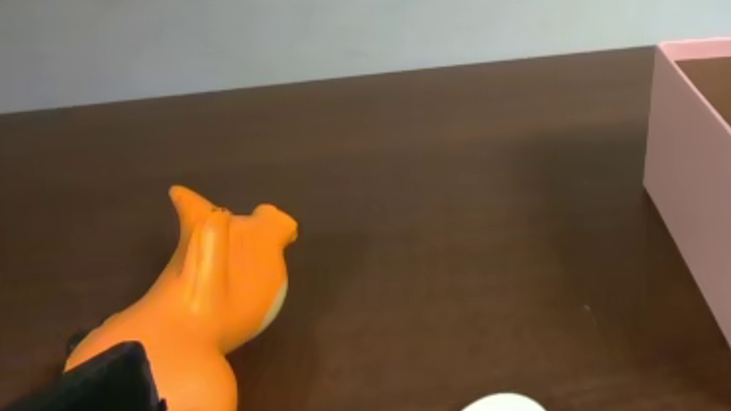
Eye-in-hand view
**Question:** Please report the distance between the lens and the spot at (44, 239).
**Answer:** 46.4 cm

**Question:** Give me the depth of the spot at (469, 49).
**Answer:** 60.1 cm

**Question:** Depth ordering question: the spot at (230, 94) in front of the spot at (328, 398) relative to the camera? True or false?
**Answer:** false

